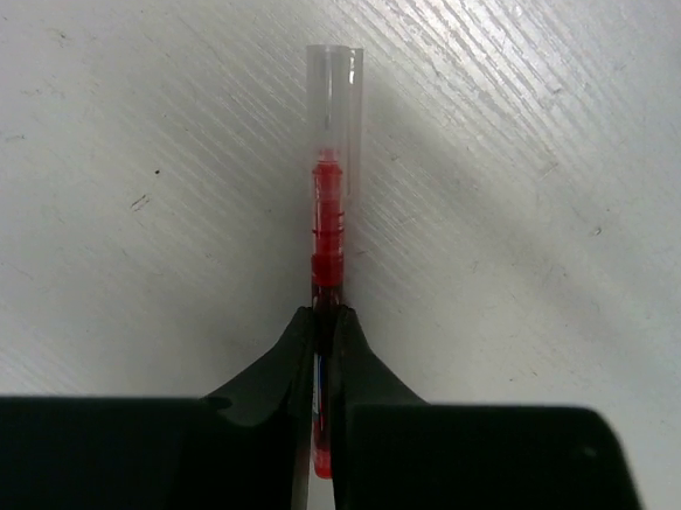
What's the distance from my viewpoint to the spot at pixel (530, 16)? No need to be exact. 117 mm
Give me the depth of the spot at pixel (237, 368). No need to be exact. 158 mm
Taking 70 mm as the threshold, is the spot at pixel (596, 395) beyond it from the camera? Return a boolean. true
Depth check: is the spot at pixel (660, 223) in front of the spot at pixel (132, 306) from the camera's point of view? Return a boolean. true
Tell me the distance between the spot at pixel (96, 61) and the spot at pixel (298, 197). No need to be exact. 67 mm
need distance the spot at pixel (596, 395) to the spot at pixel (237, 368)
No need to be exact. 123 mm
